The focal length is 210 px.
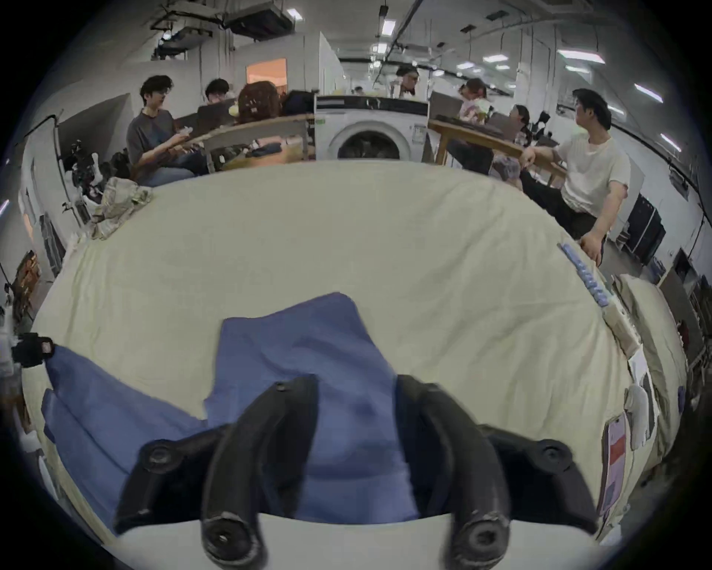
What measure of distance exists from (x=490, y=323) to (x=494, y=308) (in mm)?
26

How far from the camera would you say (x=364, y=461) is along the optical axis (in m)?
0.125

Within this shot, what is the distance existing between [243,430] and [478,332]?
0.236 m

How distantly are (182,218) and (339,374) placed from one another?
528 millimetres

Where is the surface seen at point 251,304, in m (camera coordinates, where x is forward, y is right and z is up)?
(0.227, -0.123, -0.023)

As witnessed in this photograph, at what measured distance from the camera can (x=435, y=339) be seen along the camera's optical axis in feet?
0.671

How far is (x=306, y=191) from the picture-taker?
451 mm

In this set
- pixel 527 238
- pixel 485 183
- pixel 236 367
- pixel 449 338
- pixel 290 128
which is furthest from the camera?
pixel 290 128

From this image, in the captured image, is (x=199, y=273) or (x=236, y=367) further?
(x=199, y=273)

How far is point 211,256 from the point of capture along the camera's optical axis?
0.285m

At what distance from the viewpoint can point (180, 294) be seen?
23.0 centimetres

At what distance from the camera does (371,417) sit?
15.2 centimetres

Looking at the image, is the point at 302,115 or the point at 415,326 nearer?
the point at 415,326

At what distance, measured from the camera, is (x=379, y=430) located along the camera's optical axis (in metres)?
0.144

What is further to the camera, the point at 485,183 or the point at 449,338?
the point at 485,183

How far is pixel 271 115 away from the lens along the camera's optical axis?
2.729ft

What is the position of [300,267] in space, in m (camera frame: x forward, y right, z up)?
(0.272, -0.073, 0.024)

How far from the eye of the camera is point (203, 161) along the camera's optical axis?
112.1 cm

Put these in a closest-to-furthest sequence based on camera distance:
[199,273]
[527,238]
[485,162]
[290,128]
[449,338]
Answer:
[449,338] < [199,273] < [527,238] < [290,128] < [485,162]

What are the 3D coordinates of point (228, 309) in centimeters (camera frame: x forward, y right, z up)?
(22.0, -15.1, -2.9)

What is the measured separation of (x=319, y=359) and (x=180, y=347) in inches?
6.58

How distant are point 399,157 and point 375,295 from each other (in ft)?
3.514

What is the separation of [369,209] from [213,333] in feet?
1.093
